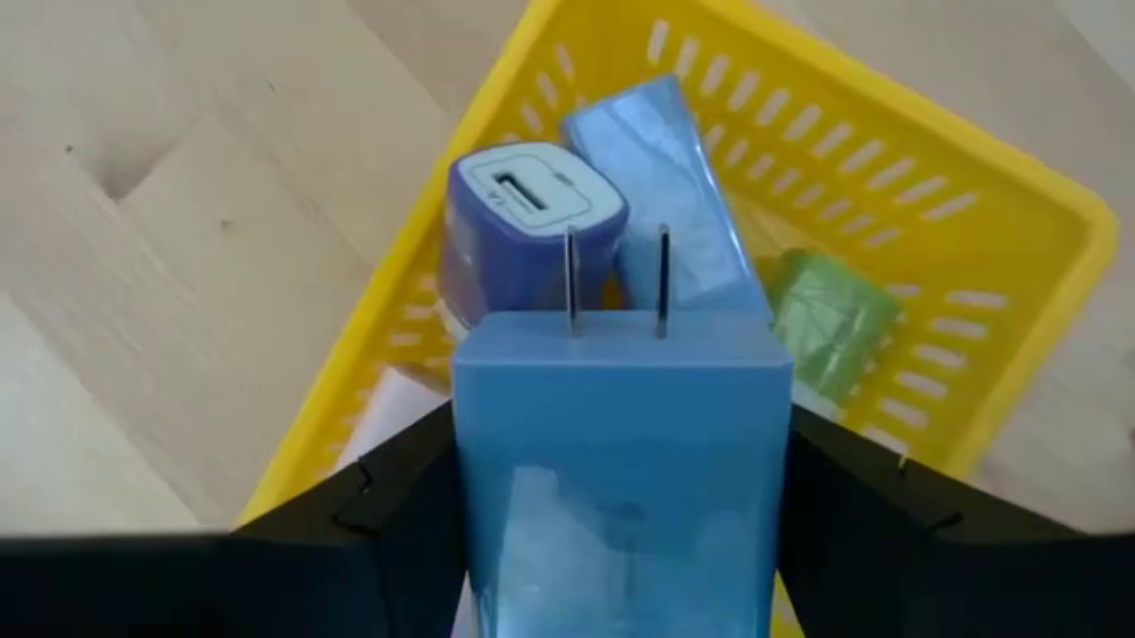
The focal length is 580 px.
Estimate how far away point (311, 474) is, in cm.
11.1
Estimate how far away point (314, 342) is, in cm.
17.0
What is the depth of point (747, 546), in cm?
7.7
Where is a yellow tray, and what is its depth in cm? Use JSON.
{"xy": [864, 178], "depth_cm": 12.7}
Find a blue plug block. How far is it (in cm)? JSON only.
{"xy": [625, 424], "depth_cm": 7.4}
